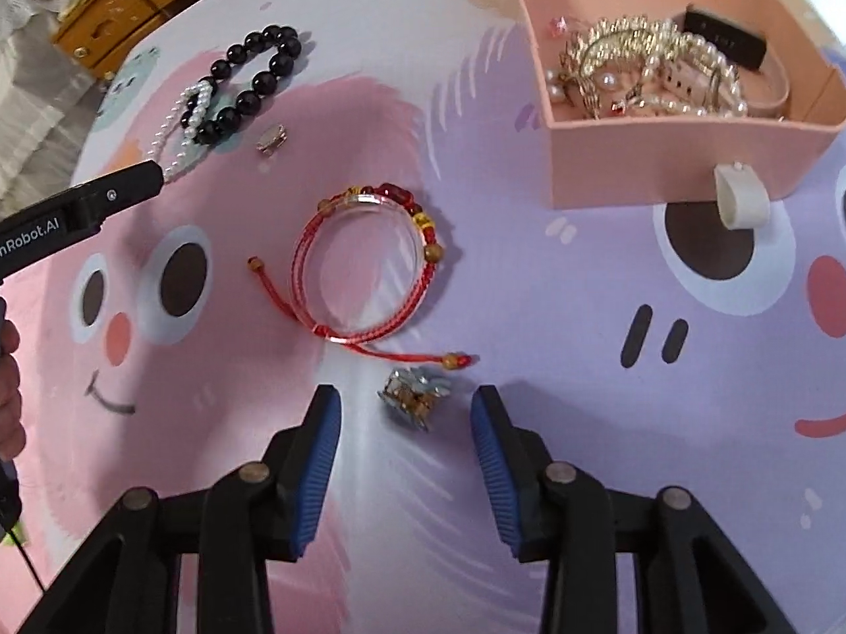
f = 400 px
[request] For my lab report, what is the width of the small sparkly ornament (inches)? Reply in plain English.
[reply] 0.7in wide.
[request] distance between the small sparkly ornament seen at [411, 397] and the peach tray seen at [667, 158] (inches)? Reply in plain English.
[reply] Approximately 4.5in.
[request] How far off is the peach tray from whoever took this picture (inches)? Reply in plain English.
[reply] 3.9in, roughly.
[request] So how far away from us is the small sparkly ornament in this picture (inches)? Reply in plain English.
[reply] The depth is 5.3in.
